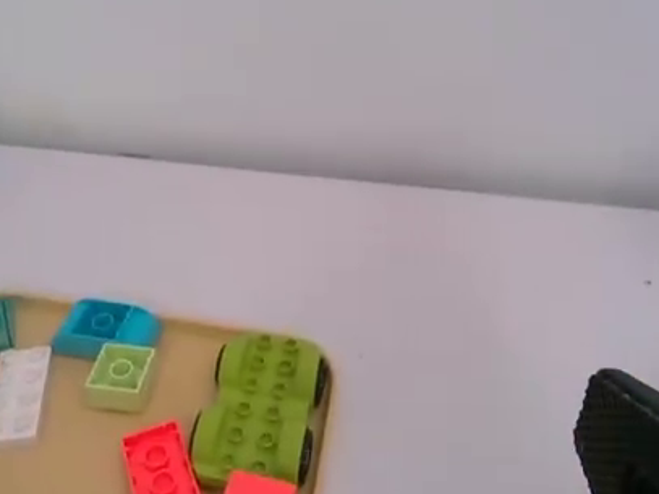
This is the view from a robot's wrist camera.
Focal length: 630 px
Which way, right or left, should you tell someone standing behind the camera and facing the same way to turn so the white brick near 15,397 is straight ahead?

Left

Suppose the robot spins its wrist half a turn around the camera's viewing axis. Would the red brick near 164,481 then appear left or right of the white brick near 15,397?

Left

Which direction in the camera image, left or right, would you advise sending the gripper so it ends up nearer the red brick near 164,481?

Left

